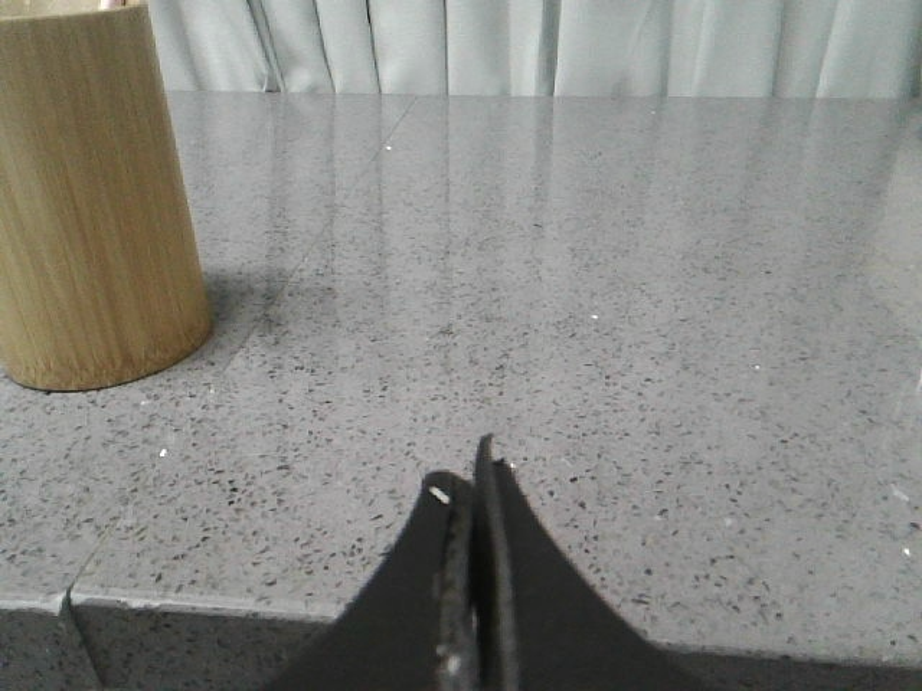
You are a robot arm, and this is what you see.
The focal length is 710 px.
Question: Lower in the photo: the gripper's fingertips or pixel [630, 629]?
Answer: pixel [630, 629]

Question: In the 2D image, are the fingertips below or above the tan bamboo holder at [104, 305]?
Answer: below

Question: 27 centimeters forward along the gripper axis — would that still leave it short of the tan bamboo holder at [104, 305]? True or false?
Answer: false

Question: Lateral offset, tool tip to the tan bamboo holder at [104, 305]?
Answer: 13.1 centimeters to the left

